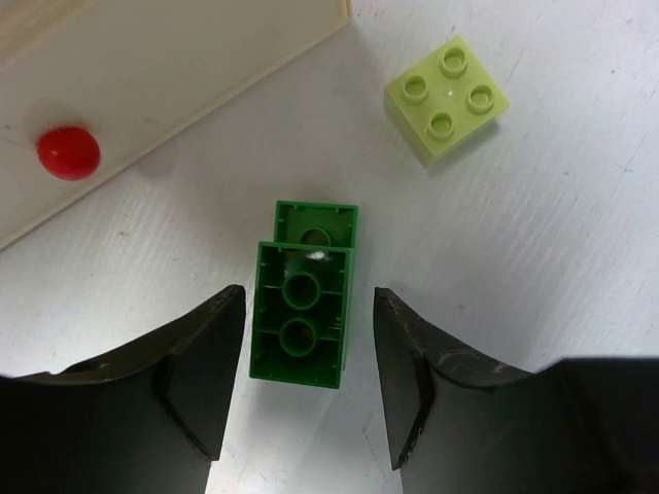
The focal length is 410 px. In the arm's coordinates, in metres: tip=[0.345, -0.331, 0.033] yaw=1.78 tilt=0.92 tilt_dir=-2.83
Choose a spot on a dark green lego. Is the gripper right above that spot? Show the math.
Dark green lego: at (302, 319)
Spot straight below the gripper: (307, 296)
Offset right in the image ≈ 0.000 m
Offset up in the image ≈ -0.006 m
Image right, in the arm's axes = (cos(yaw), sin(yaw)) = (cos(1.78), sin(1.78)) = (-0.208, 0.978)
Image up, in the arm's axes = (-sin(yaw), cos(yaw)) = (-0.978, -0.208)
Move = offset right × image right + offset up × image up = 0.000 × (-0.208, 0.978) + (-0.006) × (-0.978, -0.208) = (0.006, 0.001) m
Target = tip + move = (0.345, -0.331) + (0.006, 0.001) = (0.351, -0.330) m
Distance to move = √(0.006² + 0.001²) = 0.006 m
Lined up (within 0.02 m)? 0.006 < 0.02, so yes
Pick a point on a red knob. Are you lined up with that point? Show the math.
Red knob: at (68, 152)
Spot straight below the gripper: (307, 296)
Offset right in the image ≈ -0.077 m
Offset up in the image ≈ 0.050 m
Image right, in the arm's axes = (cos(yaw), sin(yaw)) = (cos(1.78), sin(1.78)) = (-0.208, 0.978)
Image up, in the arm's axes = (-sin(yaw), cos(yaw)) = (-0.978, -0.208)
Move = offset right × image right + offset up × image up = -0.077 × (-0.208, 0.978) + 0.050 × (-0.978, -0.208) = (-0.033, -0.086) m
Target = tip + move = (0.345, -0.331) + (-0.033, -0.086) = (0.312, -0.417) m
Distance to move = √((-0.033)² + (-0.086)²) = 0.092 m
Lined up (within 0.02 m)? 0.092 ≥ 0.02, so no
